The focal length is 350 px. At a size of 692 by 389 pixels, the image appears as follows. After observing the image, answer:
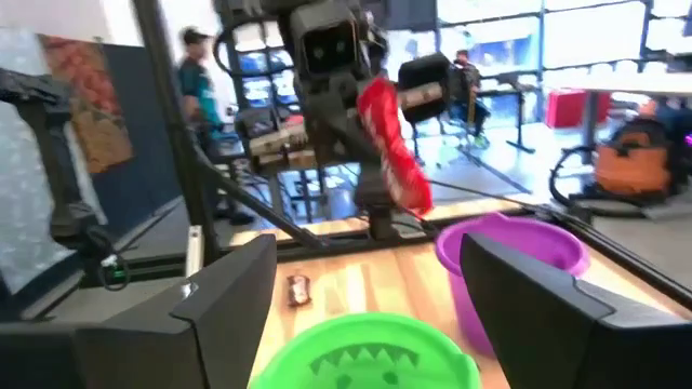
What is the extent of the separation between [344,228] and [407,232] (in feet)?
0.532

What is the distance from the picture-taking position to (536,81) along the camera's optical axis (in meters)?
4.447

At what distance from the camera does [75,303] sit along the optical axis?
2296 millimetres

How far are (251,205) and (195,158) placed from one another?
0.452ft

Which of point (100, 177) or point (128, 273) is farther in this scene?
point (100, 177)

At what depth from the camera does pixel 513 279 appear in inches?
3.18

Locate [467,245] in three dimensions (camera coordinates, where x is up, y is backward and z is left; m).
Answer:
(-0.016, -0.105, -0.036)

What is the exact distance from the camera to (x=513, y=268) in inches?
3.20

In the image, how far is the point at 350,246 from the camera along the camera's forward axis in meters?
0.729

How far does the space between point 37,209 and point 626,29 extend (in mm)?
6010

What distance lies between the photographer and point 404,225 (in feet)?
2.496

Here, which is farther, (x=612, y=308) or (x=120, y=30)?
(x=120, y=30)

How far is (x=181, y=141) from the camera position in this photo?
64.7 cm

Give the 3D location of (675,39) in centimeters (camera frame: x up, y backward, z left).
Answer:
(143.8, -329.5, -310.6)

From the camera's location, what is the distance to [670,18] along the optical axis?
345.1 cm

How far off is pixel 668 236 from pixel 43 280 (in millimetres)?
4057

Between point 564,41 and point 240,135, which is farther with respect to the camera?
point 564,41

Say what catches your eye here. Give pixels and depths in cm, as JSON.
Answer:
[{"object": "dark brown bar", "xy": [297, 286], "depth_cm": 60.6}]
